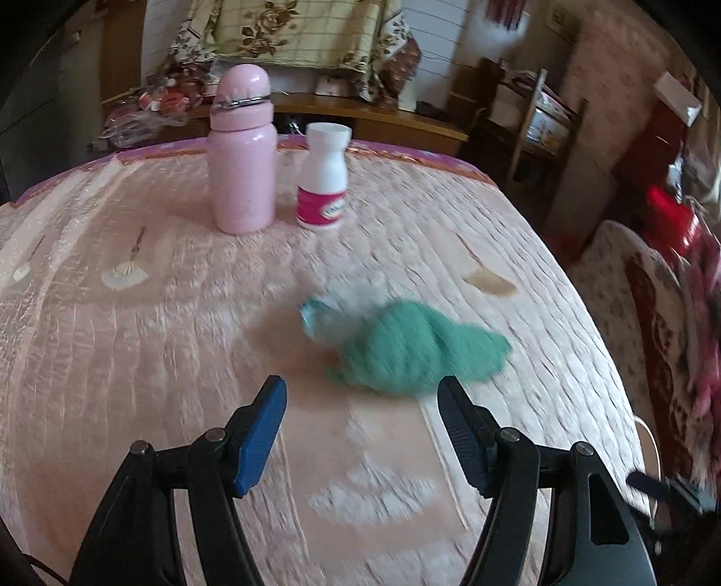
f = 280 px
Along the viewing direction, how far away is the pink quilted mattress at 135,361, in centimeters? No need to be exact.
Roughly 15 centimeters.
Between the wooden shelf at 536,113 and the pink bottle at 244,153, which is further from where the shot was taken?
The wooden shelf is the more distant one.
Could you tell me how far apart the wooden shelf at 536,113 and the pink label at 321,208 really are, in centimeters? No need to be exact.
Roughly 130 centimeters.
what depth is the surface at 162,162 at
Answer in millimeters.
357 millimeters from the camera.
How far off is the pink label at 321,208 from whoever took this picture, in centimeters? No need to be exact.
Estimated at 26 centimeters.
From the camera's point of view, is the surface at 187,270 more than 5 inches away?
Yes
